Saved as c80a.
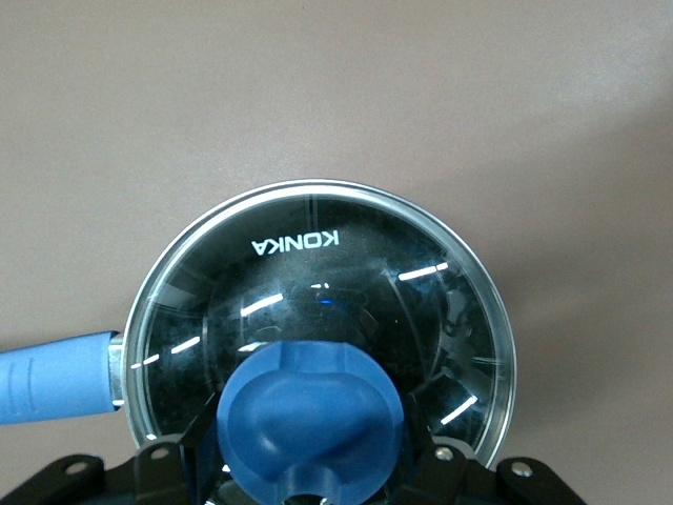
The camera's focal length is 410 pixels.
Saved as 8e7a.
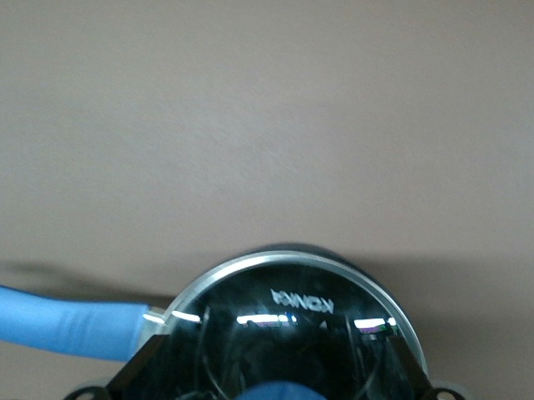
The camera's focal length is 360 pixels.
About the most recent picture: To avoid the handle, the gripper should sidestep right.
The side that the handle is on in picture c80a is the left.
